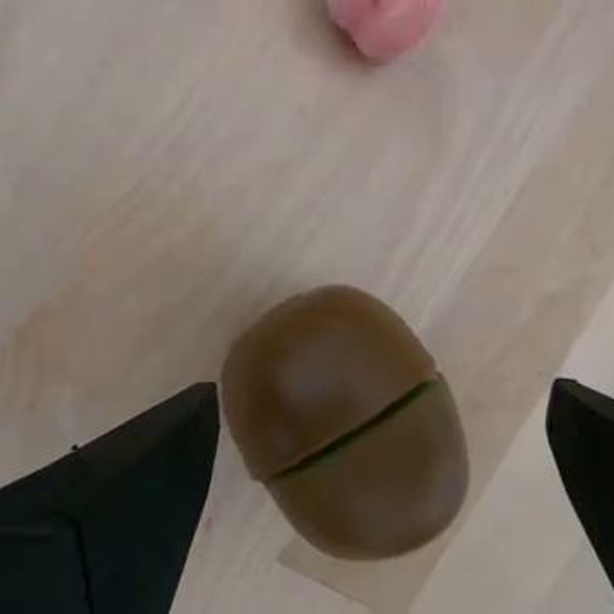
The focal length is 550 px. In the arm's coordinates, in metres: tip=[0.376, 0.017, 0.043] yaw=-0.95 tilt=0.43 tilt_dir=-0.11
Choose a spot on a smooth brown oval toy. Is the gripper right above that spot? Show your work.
Smooth brown oval toy: pixel (338, 403)
Where the gripper would land: (367, 398)
Offset right in the picture ≈ -0.006 m
Offset up in the picture ≈ -0.001 m
Picture right, in the arm's axes = (cos(yaw), sin(yaw)) = (cos(-0.95), sin(-0.95)) = (0.582, -0.813)
Picture up, in the arm's axes = (-sin(yaw), cos(yaw)) = (0.813, 0.582)
Move = offset right × picture right + offset up × picture up = -0.006 × (0.582, -0.813) + (-0.001) × (0.813, 0.582) = (-0.004, 0.004) m
New position = tip + move = (0.376, 0.017) + (-0.004, 0.004) = (0.372, 0.021) m
Length of the move = √((-0.004)² + 0.004²) = 0.006 m
Lined up (within 0.02 m)? 0.006 < 0.02, so yes
